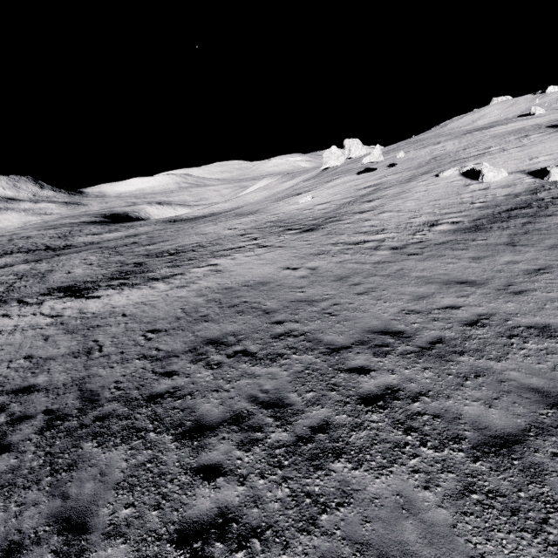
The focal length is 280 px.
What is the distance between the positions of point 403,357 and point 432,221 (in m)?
14.2

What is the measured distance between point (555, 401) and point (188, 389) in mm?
8238

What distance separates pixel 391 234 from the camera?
59.0ft

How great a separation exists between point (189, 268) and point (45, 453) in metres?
16.2

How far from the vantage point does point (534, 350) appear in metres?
6.50

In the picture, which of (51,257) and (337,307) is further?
(51,257)

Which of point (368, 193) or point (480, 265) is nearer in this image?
point (480, 265)

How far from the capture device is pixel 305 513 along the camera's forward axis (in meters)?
4.38

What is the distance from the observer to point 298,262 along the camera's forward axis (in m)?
17.4

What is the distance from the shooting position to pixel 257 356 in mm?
8781

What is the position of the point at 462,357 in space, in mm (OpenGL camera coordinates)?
(4484, -1928, -6816)

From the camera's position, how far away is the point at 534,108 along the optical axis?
6794cm

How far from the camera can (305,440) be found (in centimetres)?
559

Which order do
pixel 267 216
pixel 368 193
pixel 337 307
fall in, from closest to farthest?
pixel 337 307 < pixel 368 193 < pixel 267 216

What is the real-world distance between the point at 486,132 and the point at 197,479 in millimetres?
54091

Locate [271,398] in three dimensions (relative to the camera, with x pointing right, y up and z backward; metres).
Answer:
(-0.18, -2.95, -6.92)

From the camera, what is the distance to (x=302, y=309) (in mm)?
11320

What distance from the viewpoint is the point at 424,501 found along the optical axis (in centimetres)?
418

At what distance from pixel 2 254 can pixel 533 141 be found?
8383 centimetres

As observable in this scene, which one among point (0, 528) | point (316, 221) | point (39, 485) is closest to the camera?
point (0, 528)

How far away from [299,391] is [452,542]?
3.78 metres

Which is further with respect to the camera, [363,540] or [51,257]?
[51,257]

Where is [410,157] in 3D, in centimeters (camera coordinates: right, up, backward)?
(2022, 1875, -4300)
